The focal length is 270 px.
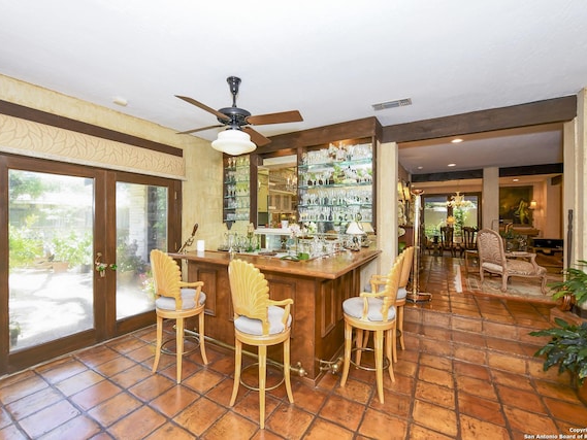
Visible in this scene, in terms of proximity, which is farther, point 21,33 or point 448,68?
point 448,68

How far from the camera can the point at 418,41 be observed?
205 centimetres

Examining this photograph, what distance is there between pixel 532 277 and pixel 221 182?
5731 millimetres

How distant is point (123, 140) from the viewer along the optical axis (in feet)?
10.9

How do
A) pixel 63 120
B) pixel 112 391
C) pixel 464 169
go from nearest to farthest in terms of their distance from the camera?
pixel 112 391
pixel 63 120
pixel 464 169

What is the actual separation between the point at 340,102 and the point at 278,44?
4.10 ft

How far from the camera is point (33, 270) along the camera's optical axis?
107 inches

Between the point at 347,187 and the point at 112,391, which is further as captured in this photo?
the point at 347,187

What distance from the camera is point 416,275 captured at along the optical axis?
426 centimetres

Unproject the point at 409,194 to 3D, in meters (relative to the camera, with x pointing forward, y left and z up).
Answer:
(7.31, -3.04, 0.68)

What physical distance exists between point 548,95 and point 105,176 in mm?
5071

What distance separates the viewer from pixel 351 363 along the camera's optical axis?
2.49m

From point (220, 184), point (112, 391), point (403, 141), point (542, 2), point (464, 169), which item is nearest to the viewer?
point (542, 2)

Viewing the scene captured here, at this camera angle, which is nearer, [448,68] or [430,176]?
[448,68]

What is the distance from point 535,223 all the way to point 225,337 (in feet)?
38.4

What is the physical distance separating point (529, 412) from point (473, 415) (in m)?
0.45

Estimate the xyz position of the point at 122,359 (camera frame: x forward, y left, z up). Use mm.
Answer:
(2792, 1818, -1475)

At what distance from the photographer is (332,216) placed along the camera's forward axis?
4.09 metres

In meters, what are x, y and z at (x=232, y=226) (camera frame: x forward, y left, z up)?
(4.94, 1.13, -0.12)

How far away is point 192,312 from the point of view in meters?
2.53

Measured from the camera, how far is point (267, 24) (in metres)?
1.84

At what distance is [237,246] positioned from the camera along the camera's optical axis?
3290 mm

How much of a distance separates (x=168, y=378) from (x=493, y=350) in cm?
331
